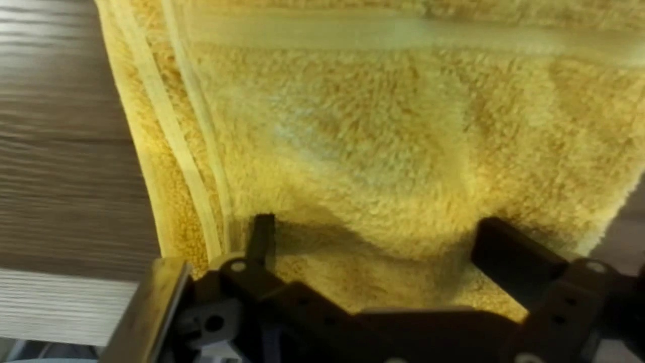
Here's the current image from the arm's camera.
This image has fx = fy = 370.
Q: Report the depth value at point (386, 81). (in inches)
A: 4.7
Q: what is distance between point (154, 65) and point (255, 148)
(in inches)
A: 1.6
Q: depth check: point (85, 295) beyond point (109, 127)? Yes or no?
A: yes
Q: What's nearer the camera in this picture, point (255, 148) or point (116, 220)?
A: point (255, 148)
